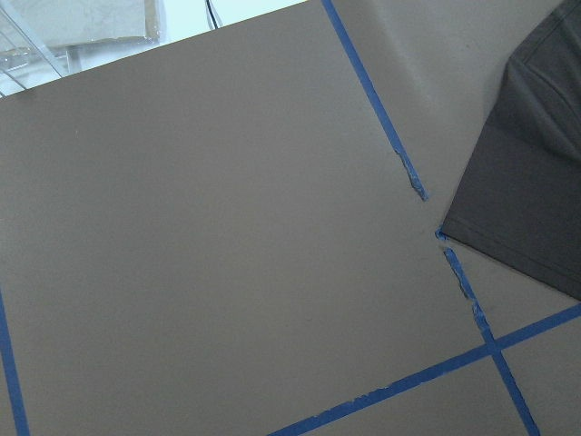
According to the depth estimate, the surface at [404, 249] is 40 cm from the camera.
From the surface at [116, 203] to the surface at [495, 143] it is 38 cm.
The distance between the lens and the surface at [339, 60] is 45 cm.
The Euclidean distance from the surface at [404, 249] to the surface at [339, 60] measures 21 cm.
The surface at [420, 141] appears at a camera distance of 43 cm.
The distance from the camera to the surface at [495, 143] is 43 cm.
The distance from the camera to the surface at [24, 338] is 38 cm.
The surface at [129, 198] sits 41 cm from the camera.
